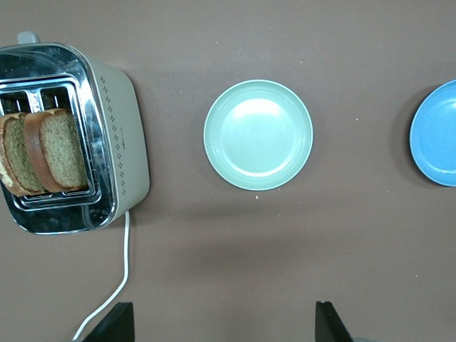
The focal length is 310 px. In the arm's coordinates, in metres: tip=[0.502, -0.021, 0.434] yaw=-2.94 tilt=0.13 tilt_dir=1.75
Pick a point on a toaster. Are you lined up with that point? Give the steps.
Toaster: pixel (34, 76)
Where the gripper would land: (240, 174)
Gap right in the image ~ -0.250 m
Gap up in the image ~ 0.159 m
Image right, in the arm's axes = (cos(yaw), sin(yaw)) = (cos(-2.94), sin(-2.94)) = (-0.980, -0.200)
Image up, in the arm's axes = (-sin(yaw), cos(yaw)) = (0.200, -0.980)
Move = gap right * image right + gap up * image up = -0.250 * (-0.980, -0.200) + 0.159 * (0.200, -0.980) = (0.277, -0.106) m
New position = tip + move = (0.502, -0.021) + (0.277, -0.106) = (0.779, -0.127) m
Distance to move = sqrt(0.277**2 + (-0.106)**2) = 0.297 m
Lined up (within 0.02 m)? 0.297 >= 0.02, so no
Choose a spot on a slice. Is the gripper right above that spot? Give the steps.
Slice: pixel (6, 141)
Where the gripper would land: (240, 174)
Gap right in the image ~ -0.276 m
Gap up in the image ~ 0.082 m
Image right, in the arm's axes = (cos(yaw), sin(yaw)) = (cos(-2.94), sin(-2.94)) = (-0.980, -0.200)
Image up, in the arm's axes = (-sin(yaw), cos(yaw)) = (0.200, -0.980)
Move = gap right * image right + gap up * image up = -0.276 * (-0.980, -0.200) + 0.082 * (0.200, -0.980) = (0.287, -0.025) m
New position = tip + move = (0.502, -0.021) + (0.287, -0.025) = (0.789, -0.046) m
Distance to move = sqrt(0.287**2 + (-0.025)**2) = 0.288 m
Lined up (within 0.02 m)? 0.288 >= 0.02, so no
